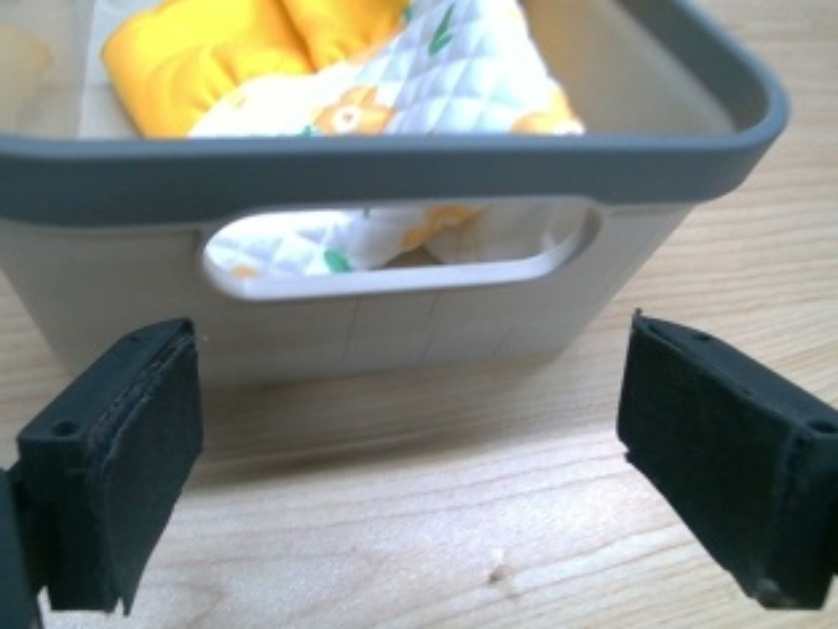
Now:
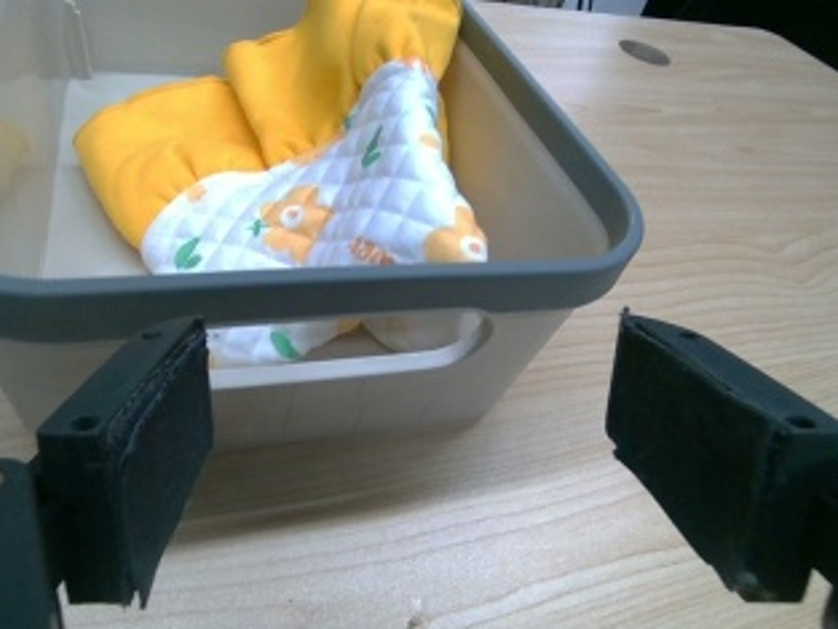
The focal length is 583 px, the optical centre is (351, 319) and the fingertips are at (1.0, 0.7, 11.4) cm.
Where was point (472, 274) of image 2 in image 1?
[578, 147]
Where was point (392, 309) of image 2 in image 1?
[476, 194]
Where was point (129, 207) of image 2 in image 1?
[163, 118]
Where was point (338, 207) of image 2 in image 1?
[401, 105]
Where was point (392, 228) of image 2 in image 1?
[470, 118]
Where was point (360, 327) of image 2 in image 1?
[423, 248]
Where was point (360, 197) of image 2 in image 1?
[429, 87]
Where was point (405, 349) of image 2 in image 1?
[486, 260]
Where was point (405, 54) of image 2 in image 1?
out of view
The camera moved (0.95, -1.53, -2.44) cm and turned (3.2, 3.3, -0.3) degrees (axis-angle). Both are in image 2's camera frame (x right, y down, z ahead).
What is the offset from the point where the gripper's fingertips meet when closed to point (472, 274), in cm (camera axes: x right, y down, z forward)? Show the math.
Match in image 1: (578, 147)
Lens distortion: small
With the camera's turn undone = (578, 147) rotated by (-3.2, -3.3, 0.3) degrees = (538, 186)
Disparity in y = 186 - 274 = -88 px
Pixels from centre = 186 - 319 = -133 px
Depth = (focal length · move down - pixels from centre · move ahead) / disparity = (583 · (-1.53) - (-133) · (-2.44)) / (-88) = (-891.99 - 324.52) / (-88) = -1216.51 / (-88) = 13.8 cm
Right of the camera = (x - centre x) · depth / focal length = (472 - 351) · 13.8 / 583 = 2.9 cm
Down from the camera = (y - centre y) · depth / focal length = (274 - 319) · 13.8 / 583 = -1.1 cm
Offset = (right, down, depth) - fingertips = (2.9, -1.1, 13.8) - (1.0, 0.7, 11.4) = (1.9, -1.8, 2.4) cm
Between the fingers? no
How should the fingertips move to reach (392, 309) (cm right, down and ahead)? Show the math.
Match in image 1: (476, 194)
Lens distortion: small
With the camera's turn undone = (476, 194) rotated by (-3.2, -3.3, 0.3) degrees = (441, 229)
Disparity in y = 229 - 309 = -80 px
Pixels from centre = 229 - 319 = -90 px
Depth = (focal length · move down - pixels from centre · move ahead) / disparity = (583 · (-1.53) - (-90) · (-2.44)) / (-80) = (-891.99 - 219.6) / (-80) = -1111.59 / (-80) = 13.9 cm
Right of the camera = (x - centre x) · depth / focal length = (392 - 351) · 13.9 / 583 = 1.0 cm
Down from the camera = (y - centre y) · depth / focal length = (309 - 319) · 13.9 / 583 = -0.2 cm
Offset = (right, down, depth) - fingertips = (1.0, -0.2, 13.9) - (1.0, 0.7, 11.4) = (0.0, -0.9, 2.5) cm
Between the fingers? no
